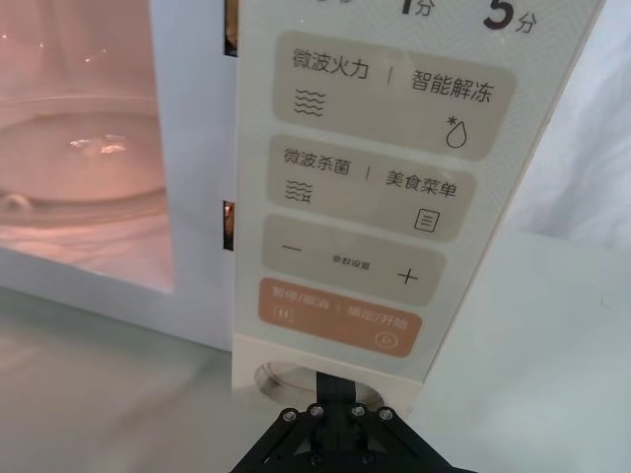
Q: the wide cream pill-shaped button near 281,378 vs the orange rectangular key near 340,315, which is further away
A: The farther one is the wide cream pill-shaped button.
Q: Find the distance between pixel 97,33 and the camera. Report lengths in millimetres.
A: About 395 mm.
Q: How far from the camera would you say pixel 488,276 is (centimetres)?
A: I'd estimate 32.8 cm.
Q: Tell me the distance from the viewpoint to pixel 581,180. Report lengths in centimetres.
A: Somewhere near 43.2 cm.
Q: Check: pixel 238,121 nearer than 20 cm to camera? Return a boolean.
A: True
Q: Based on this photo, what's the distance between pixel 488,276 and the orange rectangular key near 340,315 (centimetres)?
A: Best guess: 23.4 cm.
